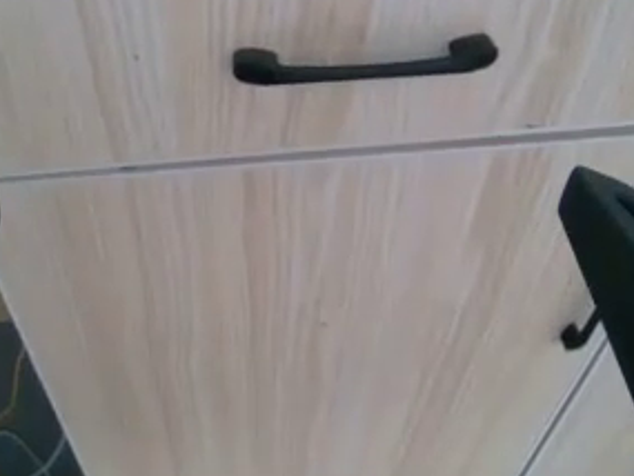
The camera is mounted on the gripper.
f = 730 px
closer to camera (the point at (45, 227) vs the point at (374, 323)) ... the point at (45, 227)
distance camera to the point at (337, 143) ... 42.8 cm
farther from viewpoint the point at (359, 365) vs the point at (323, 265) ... the point at (359, 365)
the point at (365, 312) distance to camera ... 59.4 cm
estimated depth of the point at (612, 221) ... 11.3 cm
